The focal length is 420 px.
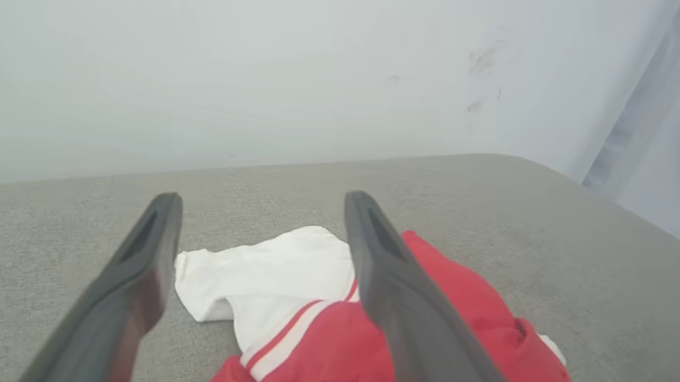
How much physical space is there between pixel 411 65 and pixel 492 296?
1.776 feet

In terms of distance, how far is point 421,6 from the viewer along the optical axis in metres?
0.670

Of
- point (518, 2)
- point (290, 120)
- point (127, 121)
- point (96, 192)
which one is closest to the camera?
point (96, 192)

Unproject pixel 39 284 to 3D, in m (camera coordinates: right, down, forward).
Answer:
(-0.199, 0.063, 0.248)

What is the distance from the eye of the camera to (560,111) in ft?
3.228

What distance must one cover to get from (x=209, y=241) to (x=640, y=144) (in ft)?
3.746

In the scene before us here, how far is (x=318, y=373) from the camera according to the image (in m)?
0.198

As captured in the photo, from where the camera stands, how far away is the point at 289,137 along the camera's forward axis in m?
0.665

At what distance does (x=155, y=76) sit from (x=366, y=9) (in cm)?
32.7

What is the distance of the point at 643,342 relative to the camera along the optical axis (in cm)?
34.9

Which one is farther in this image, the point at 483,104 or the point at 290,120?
the point at 483,104

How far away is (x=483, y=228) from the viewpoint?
1.442 ft

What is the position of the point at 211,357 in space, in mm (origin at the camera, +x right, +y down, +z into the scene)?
(-75, 98, 235)

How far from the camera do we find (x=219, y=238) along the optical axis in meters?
0.331

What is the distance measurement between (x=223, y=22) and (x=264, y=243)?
0.347 m

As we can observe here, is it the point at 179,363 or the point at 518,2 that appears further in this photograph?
the point at 518,2

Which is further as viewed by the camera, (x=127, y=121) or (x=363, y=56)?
(x=363, y=56)

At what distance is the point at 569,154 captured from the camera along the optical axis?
1.089 meters

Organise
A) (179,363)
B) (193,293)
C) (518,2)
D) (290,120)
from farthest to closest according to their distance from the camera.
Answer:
(518,2) → (290,120) → (193,293) → (179,363)

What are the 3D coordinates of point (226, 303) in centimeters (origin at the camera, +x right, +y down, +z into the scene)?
(-7.4, 7.4, 26.5)

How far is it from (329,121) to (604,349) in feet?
1.566

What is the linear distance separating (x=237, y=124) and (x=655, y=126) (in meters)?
1.004

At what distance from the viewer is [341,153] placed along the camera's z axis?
73.2cm
